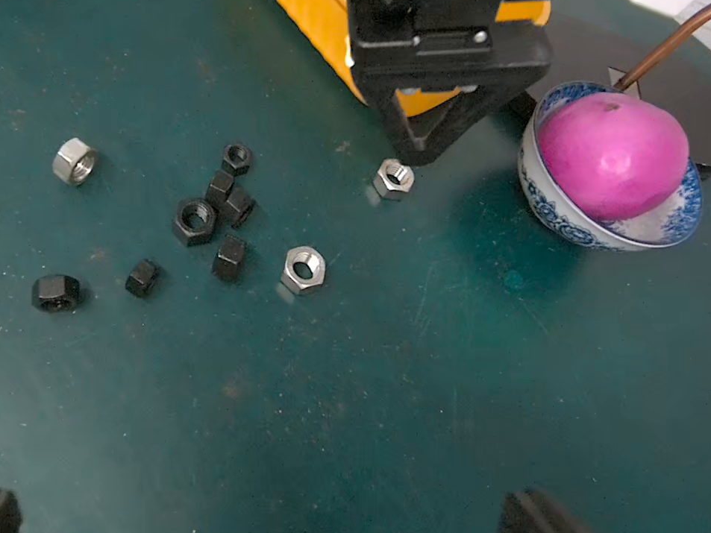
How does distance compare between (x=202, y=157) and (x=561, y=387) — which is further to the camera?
(x=561, y=387)

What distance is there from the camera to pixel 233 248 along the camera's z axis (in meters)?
0.286

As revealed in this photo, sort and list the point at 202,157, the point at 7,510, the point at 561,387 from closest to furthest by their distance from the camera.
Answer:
the point at 7,510 < the point at 202,157 < the point at 561,387

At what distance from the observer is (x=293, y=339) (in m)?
0.292

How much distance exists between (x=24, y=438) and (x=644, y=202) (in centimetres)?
36.6

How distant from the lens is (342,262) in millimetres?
325

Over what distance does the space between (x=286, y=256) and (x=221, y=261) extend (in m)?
0.043

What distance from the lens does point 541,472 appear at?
0.321 m

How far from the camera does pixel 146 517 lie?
0.748ft

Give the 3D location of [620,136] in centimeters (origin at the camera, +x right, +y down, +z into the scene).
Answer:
(15.1, -7.4, 33.6)

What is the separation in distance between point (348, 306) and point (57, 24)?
0.272 metres

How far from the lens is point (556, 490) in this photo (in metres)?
0.320

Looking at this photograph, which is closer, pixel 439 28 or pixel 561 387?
pixel 439 28

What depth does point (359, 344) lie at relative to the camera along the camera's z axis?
30.7cm

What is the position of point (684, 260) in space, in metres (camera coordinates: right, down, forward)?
(0.238, -0.006, 0.440)

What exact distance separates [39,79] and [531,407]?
14.39 inches

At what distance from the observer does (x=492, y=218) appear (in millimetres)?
388

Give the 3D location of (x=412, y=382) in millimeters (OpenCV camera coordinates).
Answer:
(30, 62, 311)

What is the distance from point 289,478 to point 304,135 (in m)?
0.211

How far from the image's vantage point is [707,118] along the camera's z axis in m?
0.485

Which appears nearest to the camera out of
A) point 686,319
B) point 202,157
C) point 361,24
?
point 361,24

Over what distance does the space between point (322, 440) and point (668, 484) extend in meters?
0.214

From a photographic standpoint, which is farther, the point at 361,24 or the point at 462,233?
the point at 462,233
